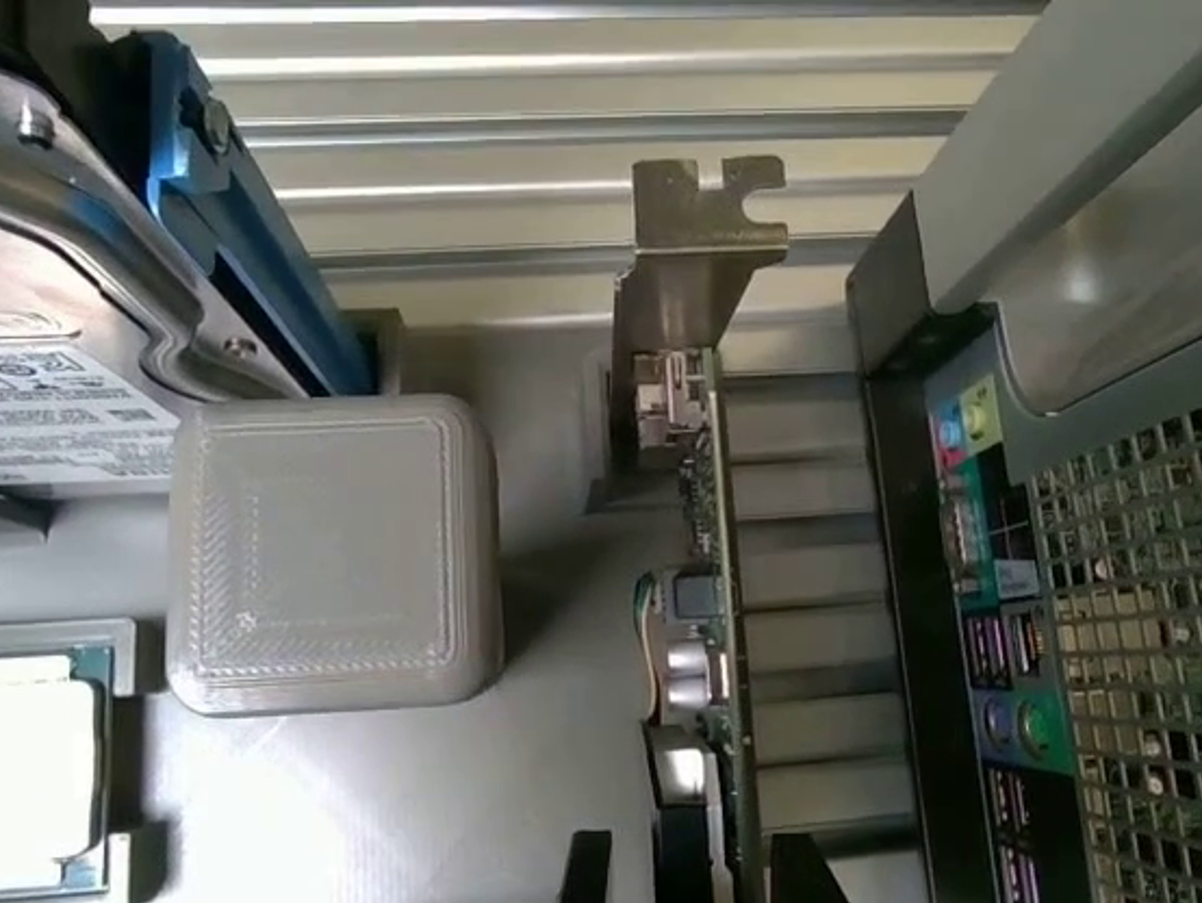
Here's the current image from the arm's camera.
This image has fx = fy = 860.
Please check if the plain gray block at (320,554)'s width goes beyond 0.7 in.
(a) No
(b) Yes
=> (b)
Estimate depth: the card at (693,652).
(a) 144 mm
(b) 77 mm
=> (a)
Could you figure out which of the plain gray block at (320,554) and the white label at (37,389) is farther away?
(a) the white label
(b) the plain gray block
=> (a)
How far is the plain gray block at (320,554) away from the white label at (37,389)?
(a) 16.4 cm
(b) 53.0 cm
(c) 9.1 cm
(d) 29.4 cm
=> (c)
